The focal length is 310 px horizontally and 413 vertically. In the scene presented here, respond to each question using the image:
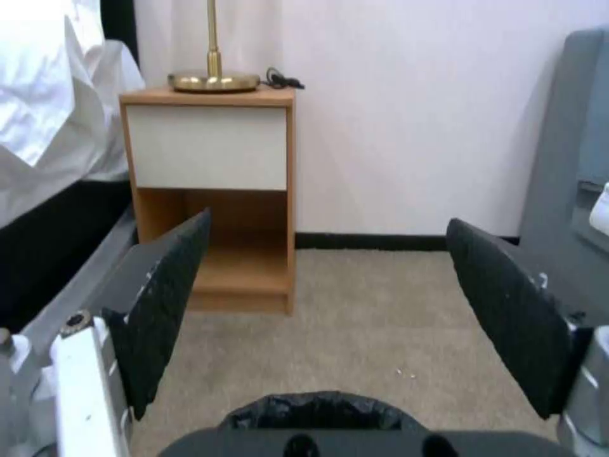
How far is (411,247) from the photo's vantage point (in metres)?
1.146

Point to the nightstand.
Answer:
(212, 191)

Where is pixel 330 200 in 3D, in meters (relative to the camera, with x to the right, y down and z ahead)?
(0.097, -0.075, 1.108)

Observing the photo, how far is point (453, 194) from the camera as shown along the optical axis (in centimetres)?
109.9

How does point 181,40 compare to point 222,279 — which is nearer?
point 222,279

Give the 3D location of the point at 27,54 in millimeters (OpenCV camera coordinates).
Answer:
(-372, -177, 412)

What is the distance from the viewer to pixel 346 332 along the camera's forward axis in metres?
0.812

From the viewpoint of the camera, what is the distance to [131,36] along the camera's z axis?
3.087 ft

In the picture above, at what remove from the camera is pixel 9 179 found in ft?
1.449

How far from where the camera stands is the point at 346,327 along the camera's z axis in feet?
2.719

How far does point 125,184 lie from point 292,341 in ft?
1.765

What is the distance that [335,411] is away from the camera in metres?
0.311

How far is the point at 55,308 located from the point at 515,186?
4.363 ft

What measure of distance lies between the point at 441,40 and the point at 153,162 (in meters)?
0.883

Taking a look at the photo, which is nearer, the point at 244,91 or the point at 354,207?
the point at 244,91

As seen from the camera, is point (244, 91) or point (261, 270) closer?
point (244, 91)

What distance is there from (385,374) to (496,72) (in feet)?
2.666

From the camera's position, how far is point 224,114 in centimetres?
69.7
